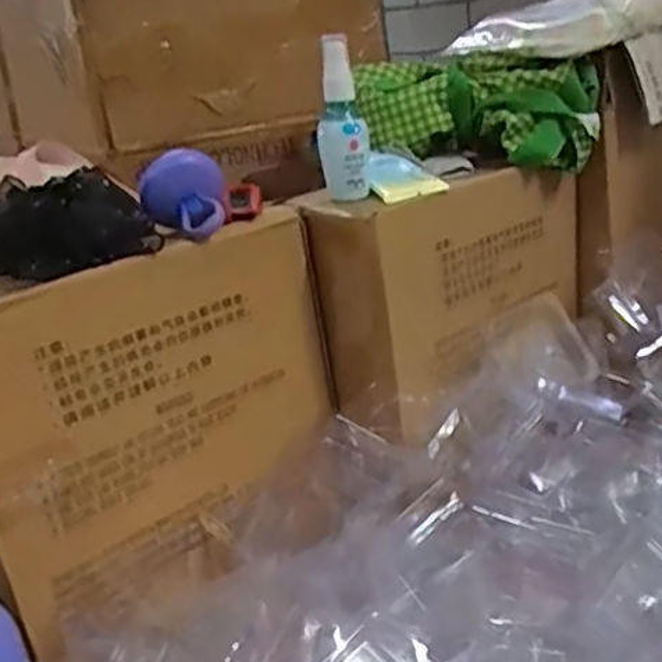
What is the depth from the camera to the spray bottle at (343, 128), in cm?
63.6
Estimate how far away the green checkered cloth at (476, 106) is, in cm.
74.6
